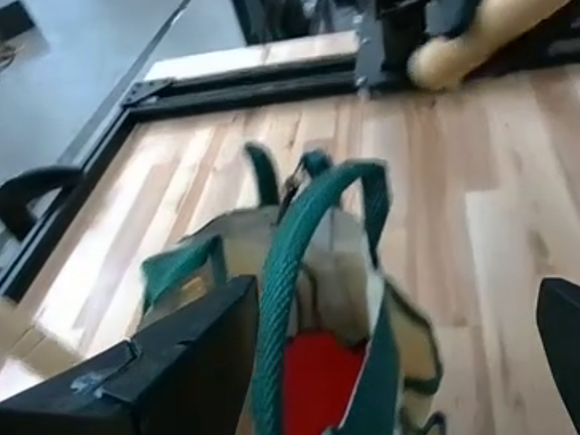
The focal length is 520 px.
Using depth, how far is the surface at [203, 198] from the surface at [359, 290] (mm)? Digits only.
330
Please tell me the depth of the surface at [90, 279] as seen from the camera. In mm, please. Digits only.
518
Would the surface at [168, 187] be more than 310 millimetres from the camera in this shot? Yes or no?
yes
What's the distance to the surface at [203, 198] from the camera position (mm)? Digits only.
569
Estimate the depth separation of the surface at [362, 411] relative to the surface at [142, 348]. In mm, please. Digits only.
105
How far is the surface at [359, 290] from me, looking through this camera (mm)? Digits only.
271
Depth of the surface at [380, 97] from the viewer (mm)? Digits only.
628
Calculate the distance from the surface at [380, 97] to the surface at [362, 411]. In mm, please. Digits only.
504
